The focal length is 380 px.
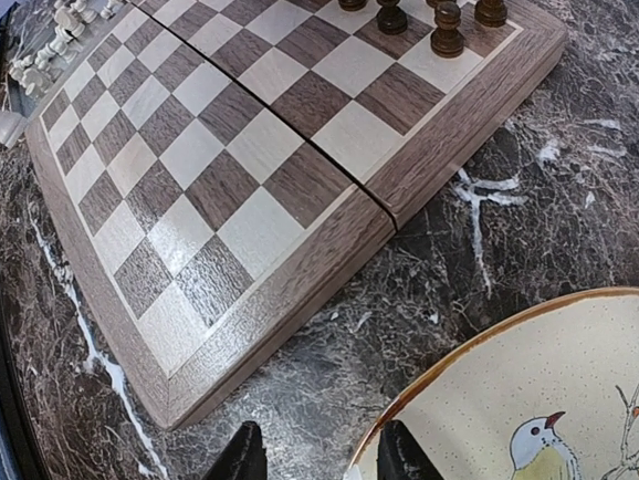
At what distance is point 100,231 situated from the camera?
0.620 feet

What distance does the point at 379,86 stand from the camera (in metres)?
0.163

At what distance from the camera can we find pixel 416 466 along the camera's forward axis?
68mm

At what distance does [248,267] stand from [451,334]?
0.302 ft

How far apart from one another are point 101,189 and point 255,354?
136 millimetres

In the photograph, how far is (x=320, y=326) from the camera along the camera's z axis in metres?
0.170

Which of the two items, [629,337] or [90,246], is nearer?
[629,337]

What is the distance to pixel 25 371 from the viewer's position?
0.712 ft

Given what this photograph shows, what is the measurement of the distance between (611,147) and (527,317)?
110mm

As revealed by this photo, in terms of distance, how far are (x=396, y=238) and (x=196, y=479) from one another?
162mm

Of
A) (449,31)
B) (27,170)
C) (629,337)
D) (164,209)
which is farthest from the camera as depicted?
(27,170)

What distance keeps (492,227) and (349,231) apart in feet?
0.221

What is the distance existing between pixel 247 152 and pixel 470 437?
159 mm

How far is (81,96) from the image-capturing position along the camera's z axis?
22.9 centimetres

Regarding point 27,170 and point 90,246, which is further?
point 27,170

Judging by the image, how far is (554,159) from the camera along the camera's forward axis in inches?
6.24

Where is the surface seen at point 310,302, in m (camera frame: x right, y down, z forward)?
(-0.004, 0.025, 0.153)

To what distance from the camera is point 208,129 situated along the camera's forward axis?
0.183 meters

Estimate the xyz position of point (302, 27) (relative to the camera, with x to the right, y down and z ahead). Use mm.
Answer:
(-9, -116, 185)

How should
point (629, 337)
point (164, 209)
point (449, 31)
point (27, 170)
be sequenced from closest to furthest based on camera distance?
1. point (629, 337)
2. point (449, 31)
3. point (164, 209)
4. point (27, 170)

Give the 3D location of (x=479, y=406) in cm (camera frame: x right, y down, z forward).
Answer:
(6.3, 6.5, 13.1)

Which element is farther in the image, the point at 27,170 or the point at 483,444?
the point at 27,170

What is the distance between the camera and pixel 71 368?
0.204 meters
